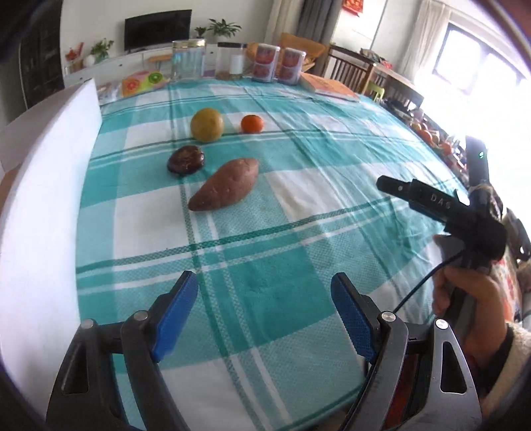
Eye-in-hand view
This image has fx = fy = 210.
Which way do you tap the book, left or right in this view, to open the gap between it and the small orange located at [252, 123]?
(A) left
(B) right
B
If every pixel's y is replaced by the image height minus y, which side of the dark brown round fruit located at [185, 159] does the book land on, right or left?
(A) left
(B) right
B
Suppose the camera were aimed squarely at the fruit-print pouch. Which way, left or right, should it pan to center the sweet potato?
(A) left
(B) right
B
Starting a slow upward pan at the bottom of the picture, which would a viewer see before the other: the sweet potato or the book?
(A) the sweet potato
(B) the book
A
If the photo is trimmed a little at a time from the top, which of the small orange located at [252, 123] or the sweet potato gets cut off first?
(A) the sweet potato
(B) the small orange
B
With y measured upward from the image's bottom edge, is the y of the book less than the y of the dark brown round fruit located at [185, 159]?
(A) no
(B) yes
A
